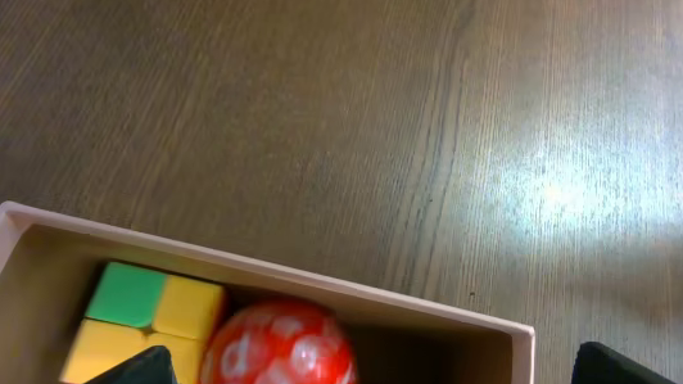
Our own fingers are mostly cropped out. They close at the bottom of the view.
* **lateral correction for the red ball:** left
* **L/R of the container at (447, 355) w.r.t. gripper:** right
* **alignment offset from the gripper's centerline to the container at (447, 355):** 0.040 m right; 0.104 m down
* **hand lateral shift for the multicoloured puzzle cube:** 0.095 m left
